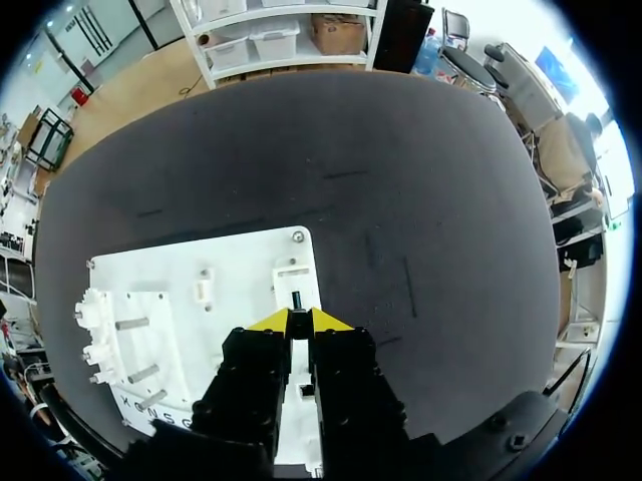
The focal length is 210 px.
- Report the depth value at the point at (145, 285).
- 0.163 m
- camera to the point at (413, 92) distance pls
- 0.230 m
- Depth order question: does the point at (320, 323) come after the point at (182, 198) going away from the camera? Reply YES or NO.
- NO
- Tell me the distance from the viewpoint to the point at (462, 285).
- 0.173 m
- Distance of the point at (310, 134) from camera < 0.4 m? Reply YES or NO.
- YES
